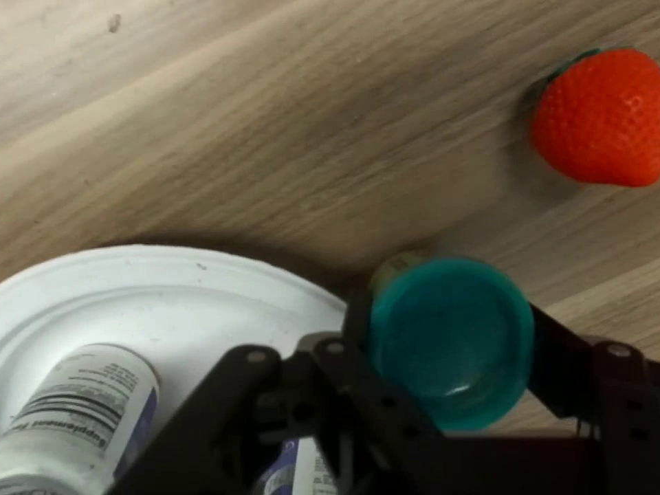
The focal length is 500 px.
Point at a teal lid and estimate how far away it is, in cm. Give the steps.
Position in the image: (450, 341)
Edges: (393, 280), (521, 395)
Apparent size = √((521 - 393)² + (395 - 280)²) = 172 px
Physical size ≈ 5.1 cm
Depth = focal length · physical size / apparent size = 500 · 5.1 / 172 = 14.8 cm
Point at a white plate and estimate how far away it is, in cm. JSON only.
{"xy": [179, 303], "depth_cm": 21.2}
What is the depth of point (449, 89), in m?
0.189
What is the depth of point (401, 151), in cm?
19.7
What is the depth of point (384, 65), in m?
0.185
